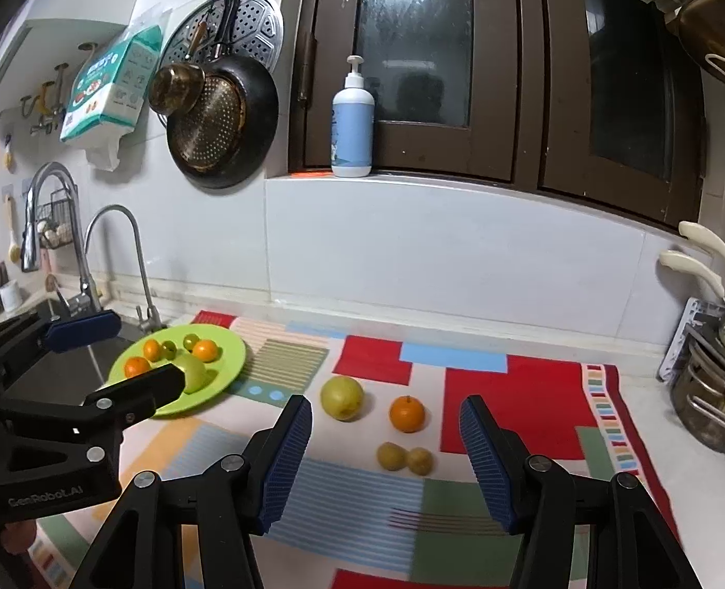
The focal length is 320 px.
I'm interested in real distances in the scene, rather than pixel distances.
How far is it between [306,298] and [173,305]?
312 mm

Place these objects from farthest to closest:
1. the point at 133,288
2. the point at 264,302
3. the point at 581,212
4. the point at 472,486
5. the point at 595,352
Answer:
the point at 133,288 → the point at 264,302 → the point at 595,352 → the point at 581,212 → the point at 472,486

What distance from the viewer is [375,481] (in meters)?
0.265

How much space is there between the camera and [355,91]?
387 mm

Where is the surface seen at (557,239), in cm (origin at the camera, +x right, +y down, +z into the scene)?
(27.0, -8.1, 38.3)

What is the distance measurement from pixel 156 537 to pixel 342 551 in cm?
21.5

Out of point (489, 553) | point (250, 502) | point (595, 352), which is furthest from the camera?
point (595, 352)

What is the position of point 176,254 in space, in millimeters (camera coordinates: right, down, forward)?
(-374, -84, 559)

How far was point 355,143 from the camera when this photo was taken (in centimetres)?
41.7

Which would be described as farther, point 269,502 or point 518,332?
point 518,332

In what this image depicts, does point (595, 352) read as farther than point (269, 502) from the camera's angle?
Yes

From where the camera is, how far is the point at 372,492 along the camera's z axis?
0.252 meters

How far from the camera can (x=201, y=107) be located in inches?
15.16

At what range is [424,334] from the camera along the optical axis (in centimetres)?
46.6

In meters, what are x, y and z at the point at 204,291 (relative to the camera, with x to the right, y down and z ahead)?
(-0.308, -0.010, 0.566)

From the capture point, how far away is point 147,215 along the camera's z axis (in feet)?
1.780

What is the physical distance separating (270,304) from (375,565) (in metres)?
0.431

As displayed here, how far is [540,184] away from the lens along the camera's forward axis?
42.1cm

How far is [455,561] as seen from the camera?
0.593ft

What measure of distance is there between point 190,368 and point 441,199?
390mm

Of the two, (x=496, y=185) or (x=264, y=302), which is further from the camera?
(x=264, y=302)

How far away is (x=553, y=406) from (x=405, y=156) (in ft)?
1.387

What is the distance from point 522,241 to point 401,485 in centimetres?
34.5
